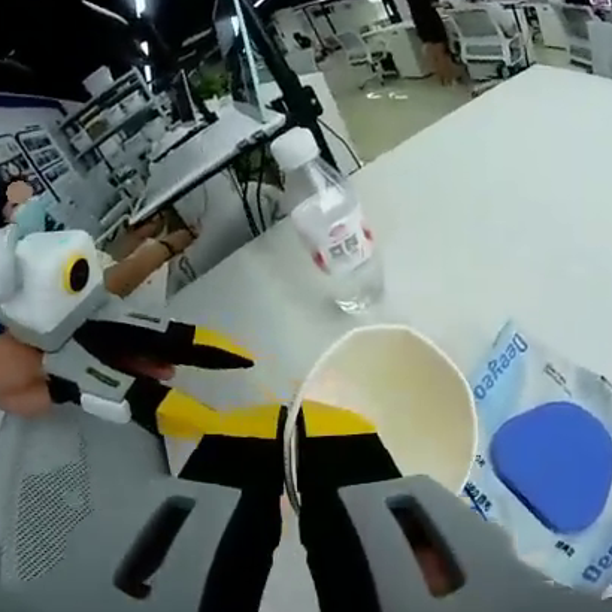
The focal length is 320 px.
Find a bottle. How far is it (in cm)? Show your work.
Pixel: (321, 203)
Opposite edges: (299, 235), (358, 203)
Size in pixels = √((358 − 299)² + (235 − 203)²) = 67 px
Real size ≈ 5.1 cm
Distance from the camera = focal length × real size ÷ size in pixels = 320 × 5.1 ÷ 67 = 24.4 cm
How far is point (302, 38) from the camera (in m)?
4.222
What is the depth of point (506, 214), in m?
0.287
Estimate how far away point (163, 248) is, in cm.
90.8
